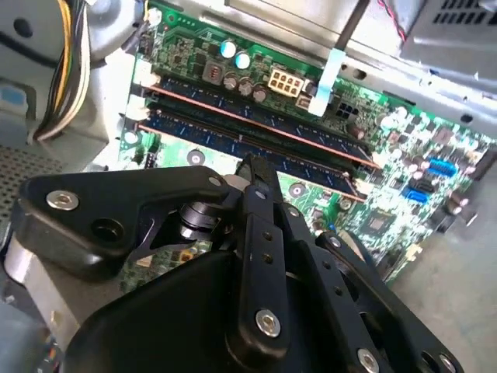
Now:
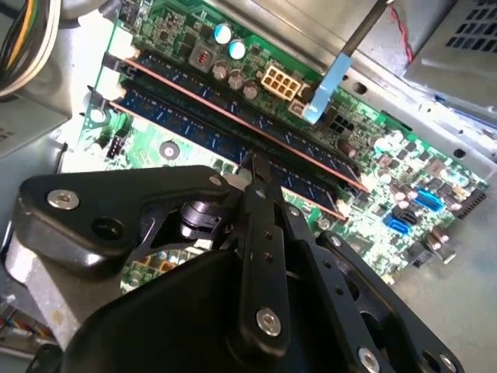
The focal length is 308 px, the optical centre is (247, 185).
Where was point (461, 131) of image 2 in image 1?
[465, 97]
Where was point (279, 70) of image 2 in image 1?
[283, 71]
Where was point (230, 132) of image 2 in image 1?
[247, 134]
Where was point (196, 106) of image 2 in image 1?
[214, 115]
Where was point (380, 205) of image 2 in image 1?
[395, 179]
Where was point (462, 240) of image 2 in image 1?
[482, 200]
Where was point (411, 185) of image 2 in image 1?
[424, 155]
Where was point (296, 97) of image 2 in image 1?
[301, 93]
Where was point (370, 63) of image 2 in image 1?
[366, 49]
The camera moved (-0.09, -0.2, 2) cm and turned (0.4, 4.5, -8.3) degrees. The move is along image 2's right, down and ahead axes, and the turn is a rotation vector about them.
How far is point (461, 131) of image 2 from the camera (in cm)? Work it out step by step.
Same point in image 1: (465, 97)
Lens distortion: small
With the camera's turn undone = (465, 97) rotated by (-0.4, -4.5, 8.3) degrees = (440, 133)
Shift in x = 440 - 461 = -21 px
Pixels from centre = 440 - 247 = 193 px
Depth = (focal length · move right - pixels from centre · move ahead) / shift = (308 · (-0.09) - 193 · 2) / (-21) = (-27.72 - 386) / (-21) = -413.72 / (-21) = 19.7 cm
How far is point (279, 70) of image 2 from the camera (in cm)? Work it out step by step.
Same point in image 1: (283, 71)
Lens distortion: small
With the camera's turn undone = (283, 71) rotated by (-0.4, -4.5, 8.3) degrees = (274, 79)
Shift in y = 79 - 70 = 9 px, too small to triangulate
Depth ≈ 15.2 cm
